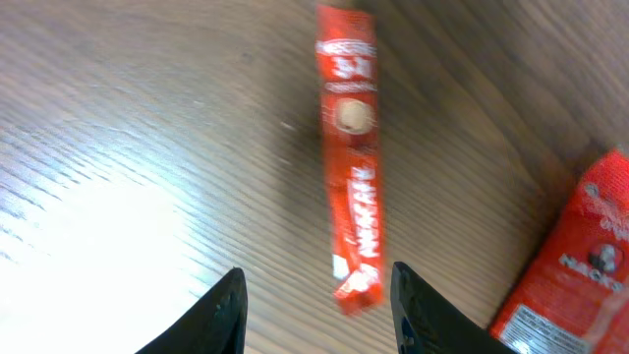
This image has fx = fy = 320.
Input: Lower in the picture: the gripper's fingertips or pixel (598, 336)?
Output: pixel (598, 336)
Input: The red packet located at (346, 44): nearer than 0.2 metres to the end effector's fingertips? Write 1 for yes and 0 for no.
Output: 1
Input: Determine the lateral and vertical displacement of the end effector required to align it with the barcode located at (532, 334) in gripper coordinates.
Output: 0.131 metres to the right; 0.093 metres down
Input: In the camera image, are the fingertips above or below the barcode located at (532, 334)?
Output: above
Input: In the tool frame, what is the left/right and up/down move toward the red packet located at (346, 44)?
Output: 0.015 metres to the right; 0.065 metres up
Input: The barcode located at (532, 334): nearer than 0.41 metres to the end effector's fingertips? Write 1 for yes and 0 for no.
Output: 1
